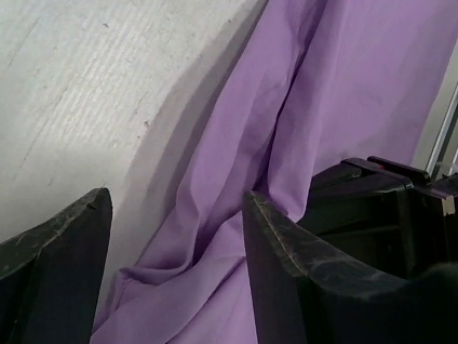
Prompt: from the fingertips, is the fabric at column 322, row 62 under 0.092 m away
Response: no

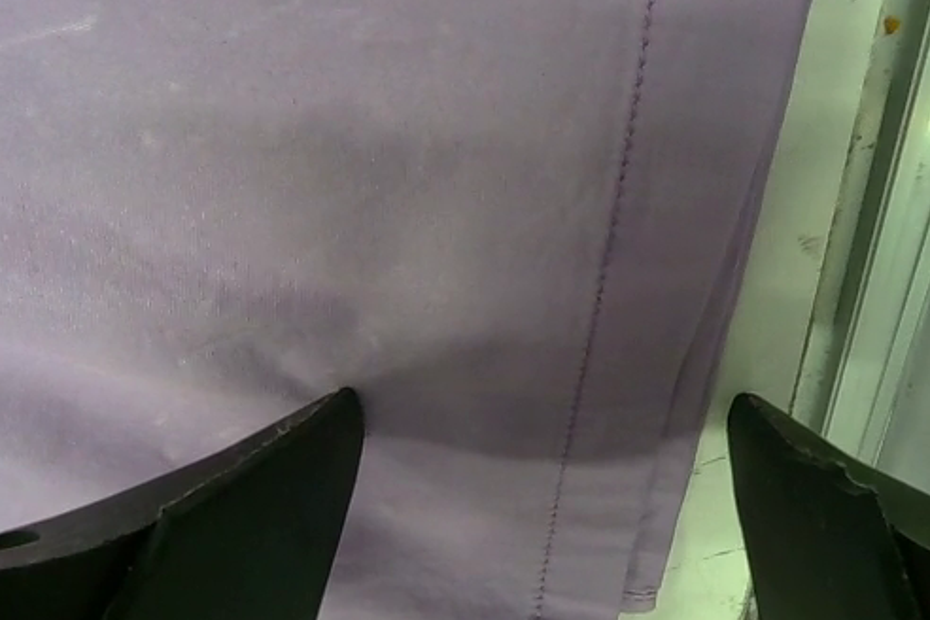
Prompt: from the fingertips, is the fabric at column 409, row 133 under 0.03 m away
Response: no

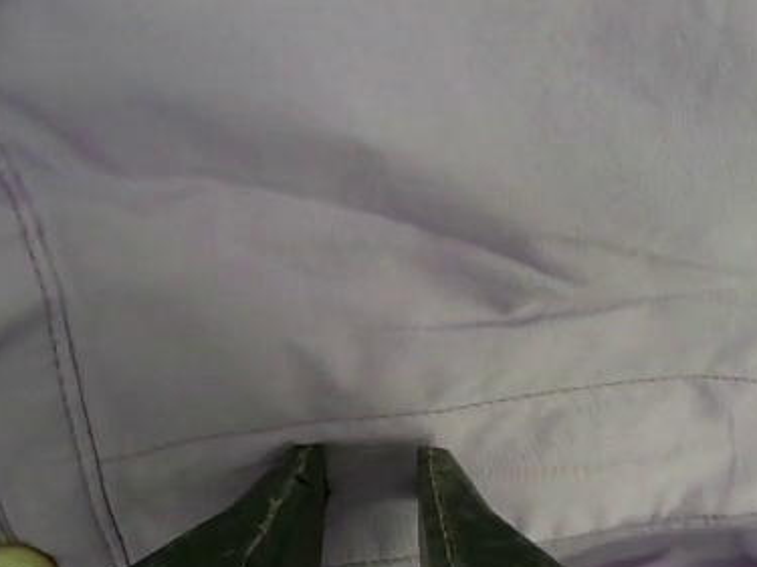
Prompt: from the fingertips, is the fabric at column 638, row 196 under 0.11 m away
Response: yes

